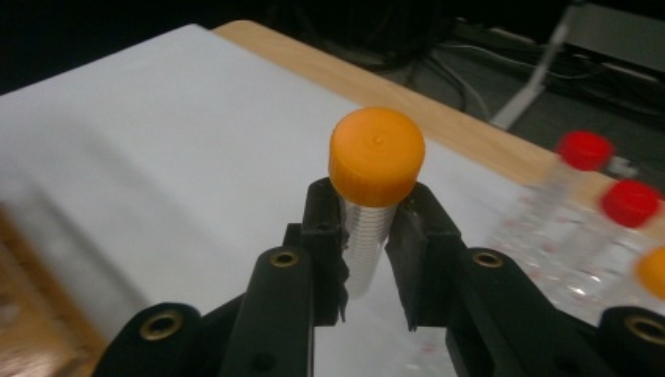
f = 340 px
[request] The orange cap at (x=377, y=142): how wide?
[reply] Looks like 1.6 cm.
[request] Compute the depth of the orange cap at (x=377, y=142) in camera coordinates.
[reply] Close to 6.0 cm.
